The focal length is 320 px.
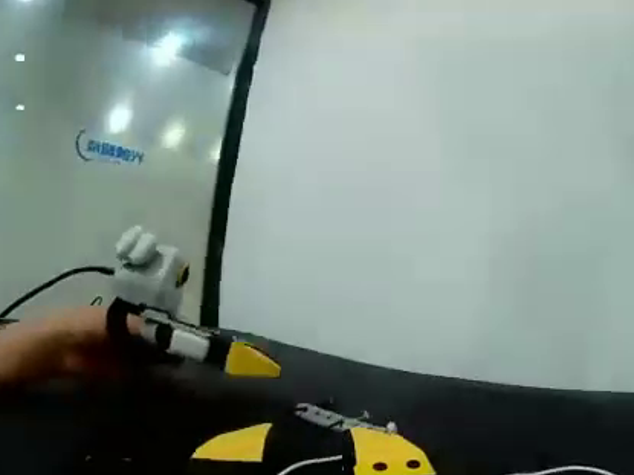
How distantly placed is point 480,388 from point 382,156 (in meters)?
0.519

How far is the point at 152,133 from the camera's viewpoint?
94.6 centimetres

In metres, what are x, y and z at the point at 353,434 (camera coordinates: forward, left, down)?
(0.093, -0.013, 0.065)

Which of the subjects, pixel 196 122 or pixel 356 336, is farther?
pixel 196 122

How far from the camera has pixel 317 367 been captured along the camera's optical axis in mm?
567

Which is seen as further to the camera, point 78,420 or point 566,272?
point 566,272

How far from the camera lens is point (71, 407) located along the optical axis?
0.222 m

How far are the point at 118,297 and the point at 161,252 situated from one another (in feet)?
0.198

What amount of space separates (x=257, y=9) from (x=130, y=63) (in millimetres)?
734

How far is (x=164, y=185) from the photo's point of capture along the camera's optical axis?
97.9cm

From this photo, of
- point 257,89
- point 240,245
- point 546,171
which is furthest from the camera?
point 257,89

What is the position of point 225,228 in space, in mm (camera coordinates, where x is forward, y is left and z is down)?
(1100, 320, -37)

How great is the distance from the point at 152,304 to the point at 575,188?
62.1cm

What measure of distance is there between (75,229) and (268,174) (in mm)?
623

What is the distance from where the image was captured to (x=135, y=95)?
35.21 inches

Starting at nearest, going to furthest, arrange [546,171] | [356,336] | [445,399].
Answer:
[445,399], [546,171], [356,336]

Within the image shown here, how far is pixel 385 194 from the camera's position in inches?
27.01

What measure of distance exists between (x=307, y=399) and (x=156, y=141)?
95.6 cm

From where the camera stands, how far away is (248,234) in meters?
1.006

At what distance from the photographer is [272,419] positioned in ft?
0.960

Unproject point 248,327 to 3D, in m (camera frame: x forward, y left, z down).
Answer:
(0.933, 0.209, 0.270)

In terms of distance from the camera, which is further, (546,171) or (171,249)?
(546,171)

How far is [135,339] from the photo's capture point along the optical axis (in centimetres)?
25.7
